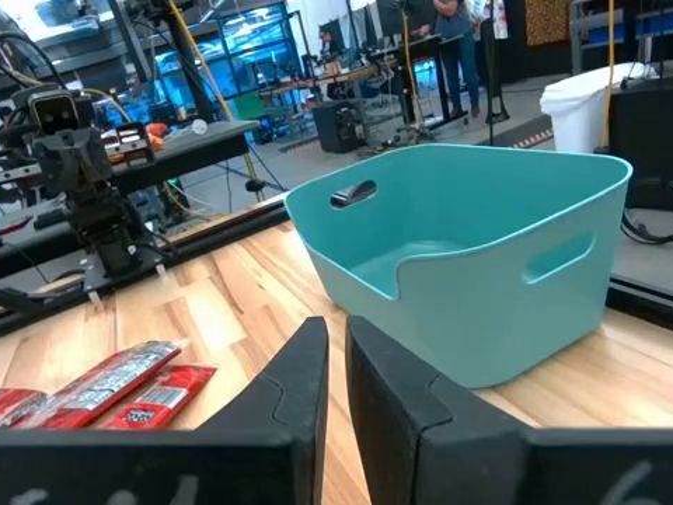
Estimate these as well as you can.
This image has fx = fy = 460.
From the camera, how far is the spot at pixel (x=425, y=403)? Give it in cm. About 6.6 cm
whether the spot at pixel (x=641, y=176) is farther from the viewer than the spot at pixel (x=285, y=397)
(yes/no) Yes
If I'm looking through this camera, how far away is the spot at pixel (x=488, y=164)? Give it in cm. About 43.7 cm
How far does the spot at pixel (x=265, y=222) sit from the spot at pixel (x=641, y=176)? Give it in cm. About 199.5 cm
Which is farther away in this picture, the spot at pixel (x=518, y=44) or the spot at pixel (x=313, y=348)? The spot at pixel (x=518, y=44)
